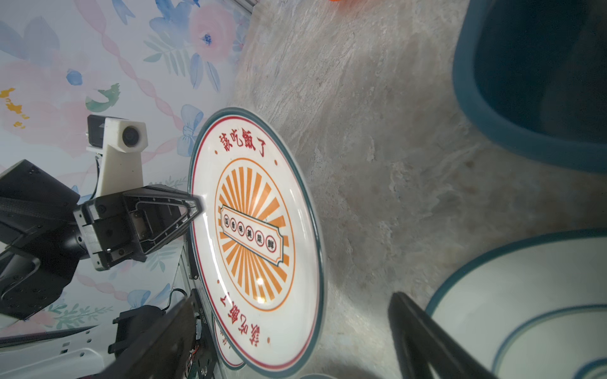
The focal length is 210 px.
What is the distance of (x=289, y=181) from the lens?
0.119 metres

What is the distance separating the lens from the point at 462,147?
0.157 metres

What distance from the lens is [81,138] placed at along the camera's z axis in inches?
20.26

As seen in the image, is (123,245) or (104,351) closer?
(123,245)

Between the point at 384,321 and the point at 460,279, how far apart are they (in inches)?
2.91

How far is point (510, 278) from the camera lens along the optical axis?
0.393 feet

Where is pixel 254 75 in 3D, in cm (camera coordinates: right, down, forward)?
(-8.6, -25.6, 51.0)

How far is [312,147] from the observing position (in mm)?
291

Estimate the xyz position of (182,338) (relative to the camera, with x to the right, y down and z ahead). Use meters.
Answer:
(-0.040, 0.052, 0.079)

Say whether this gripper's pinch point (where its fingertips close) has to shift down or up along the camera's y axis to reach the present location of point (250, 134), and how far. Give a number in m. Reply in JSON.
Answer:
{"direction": "up", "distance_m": 0.085}

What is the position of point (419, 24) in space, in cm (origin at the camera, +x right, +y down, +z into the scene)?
(12.3, -14.6, 20.1)

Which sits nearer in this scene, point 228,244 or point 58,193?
point 228,244

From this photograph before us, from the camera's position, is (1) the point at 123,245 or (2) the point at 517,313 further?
(1) the point at 123,245

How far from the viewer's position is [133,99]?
55.9cm

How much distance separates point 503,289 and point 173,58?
75.5 centimetres

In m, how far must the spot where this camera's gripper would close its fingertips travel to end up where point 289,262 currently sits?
0.038

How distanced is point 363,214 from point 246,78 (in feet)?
1.586

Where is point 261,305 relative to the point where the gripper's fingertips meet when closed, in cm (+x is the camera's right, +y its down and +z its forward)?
(-2.2, 3.2, 6.7)

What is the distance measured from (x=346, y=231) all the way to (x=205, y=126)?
0.540 feet

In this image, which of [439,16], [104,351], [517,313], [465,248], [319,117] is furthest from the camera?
[104,351]

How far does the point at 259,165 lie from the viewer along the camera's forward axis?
5.70 inches

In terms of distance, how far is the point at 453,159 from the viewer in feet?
0.527

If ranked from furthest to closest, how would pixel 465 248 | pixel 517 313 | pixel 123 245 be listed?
pixel 123 245 → pixel 465 248 → pixel 517 313

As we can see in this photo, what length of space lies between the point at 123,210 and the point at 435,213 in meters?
0.287

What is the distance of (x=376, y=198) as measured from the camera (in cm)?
20.4

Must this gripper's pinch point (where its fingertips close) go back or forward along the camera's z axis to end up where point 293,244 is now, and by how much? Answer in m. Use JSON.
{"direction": "forward", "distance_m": 0.031}

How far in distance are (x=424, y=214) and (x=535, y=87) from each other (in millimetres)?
94
